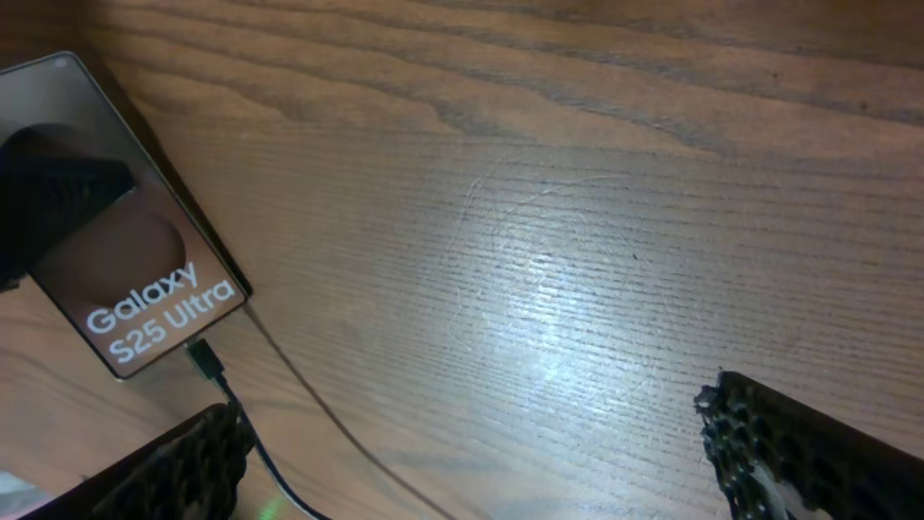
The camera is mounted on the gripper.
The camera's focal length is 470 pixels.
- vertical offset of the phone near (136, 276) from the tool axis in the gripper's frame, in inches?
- The gripper's vertical error to the phone near (136, 276), expressed in its own frame, is 1.8 inches down.
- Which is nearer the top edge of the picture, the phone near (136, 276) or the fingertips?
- The phone near (136, 276) is closer to the top edge than the fingertips.
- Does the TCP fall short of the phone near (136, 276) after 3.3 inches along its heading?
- yep
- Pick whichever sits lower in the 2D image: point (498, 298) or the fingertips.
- In the 2D image, the fingertips appear lower than point (498, 298).
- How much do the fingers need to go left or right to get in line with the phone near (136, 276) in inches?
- For the phone near (136, 276): 7.1 inches to the left.
